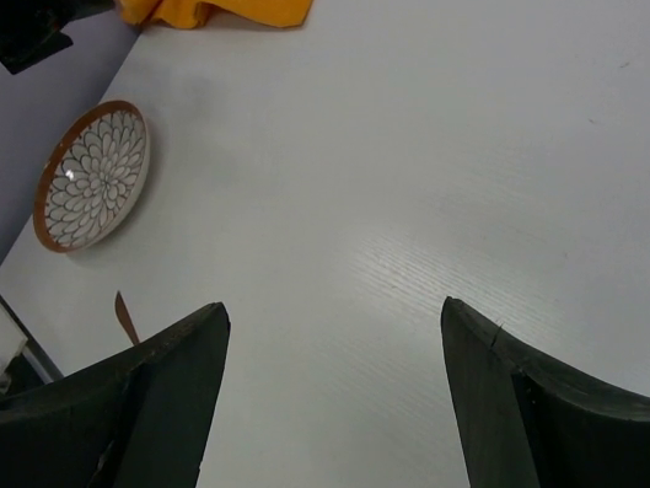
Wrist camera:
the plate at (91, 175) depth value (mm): 635
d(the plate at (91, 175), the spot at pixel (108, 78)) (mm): 184
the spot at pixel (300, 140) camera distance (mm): 490
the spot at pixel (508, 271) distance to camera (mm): 344
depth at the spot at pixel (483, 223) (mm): 364
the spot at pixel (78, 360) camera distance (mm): 556
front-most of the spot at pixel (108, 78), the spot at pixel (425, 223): spot at pixel (425, 223)
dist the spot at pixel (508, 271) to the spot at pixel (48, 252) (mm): 582
